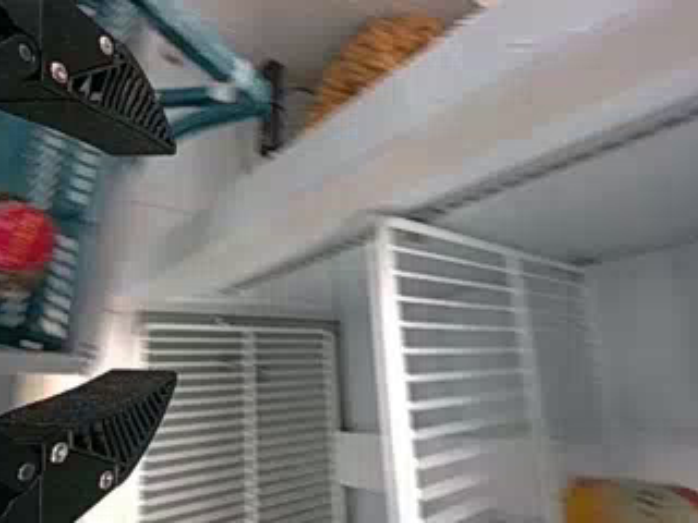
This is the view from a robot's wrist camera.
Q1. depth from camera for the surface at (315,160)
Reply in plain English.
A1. Estimated at 11.6 in.

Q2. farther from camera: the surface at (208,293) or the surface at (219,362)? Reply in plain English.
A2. The surface at (219,362) is the farther one.

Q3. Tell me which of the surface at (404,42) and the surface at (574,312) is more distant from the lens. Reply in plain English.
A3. the surface at (404,42)

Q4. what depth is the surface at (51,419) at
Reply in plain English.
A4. 4.8 in.

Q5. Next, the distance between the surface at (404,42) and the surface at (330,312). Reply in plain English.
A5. Looks like 25.4 in.

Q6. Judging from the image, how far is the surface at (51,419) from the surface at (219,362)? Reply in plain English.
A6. Looks like 24.2 in.

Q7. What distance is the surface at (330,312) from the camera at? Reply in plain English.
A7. Around 33.6 in.

